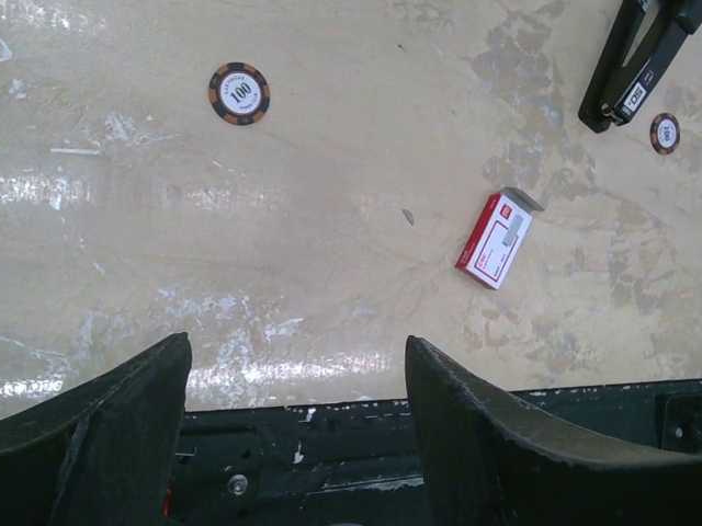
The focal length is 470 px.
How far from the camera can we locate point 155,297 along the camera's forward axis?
28.9cm

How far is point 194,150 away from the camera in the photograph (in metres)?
0.29

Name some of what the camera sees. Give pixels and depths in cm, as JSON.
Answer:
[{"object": "black stapler", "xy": [643, 60], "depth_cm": 39.7}, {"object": "red-and-white box", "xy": [496, 238], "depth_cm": 37.9}]

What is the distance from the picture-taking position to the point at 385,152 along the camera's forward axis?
35.1cm

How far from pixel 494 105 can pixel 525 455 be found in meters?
0.37

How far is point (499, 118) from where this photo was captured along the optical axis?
1.286 feet

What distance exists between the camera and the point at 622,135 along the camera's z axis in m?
0.45

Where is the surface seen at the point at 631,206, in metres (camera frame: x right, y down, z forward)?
(0.267, -0.054, 0.463)

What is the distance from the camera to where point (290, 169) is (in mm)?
321

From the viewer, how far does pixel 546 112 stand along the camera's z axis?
0.41 meters

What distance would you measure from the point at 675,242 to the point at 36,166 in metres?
0.56

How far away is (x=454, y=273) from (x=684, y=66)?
335 mm

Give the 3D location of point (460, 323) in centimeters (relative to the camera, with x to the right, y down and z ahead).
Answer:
(8.8, 4.9, 38.7)

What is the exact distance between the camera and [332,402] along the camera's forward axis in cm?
34.4

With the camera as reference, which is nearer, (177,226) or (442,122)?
(177,226)

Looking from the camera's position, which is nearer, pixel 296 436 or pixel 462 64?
pixel 296 436

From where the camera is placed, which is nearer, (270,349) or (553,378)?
(270,349)

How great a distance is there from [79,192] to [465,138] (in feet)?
0.92
